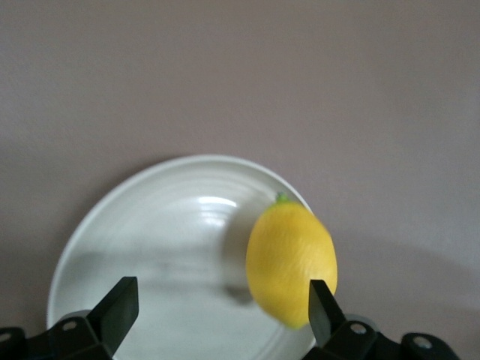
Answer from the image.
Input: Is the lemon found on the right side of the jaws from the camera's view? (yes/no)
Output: Yes.
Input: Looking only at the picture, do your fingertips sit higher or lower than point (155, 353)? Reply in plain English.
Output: In the picture, the fingertips appear higher than point (155, 353).
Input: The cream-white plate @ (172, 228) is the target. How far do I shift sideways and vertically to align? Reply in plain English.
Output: 3.4cm to the left and 3.1cm up, roughly.
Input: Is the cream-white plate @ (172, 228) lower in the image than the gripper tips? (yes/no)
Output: No.
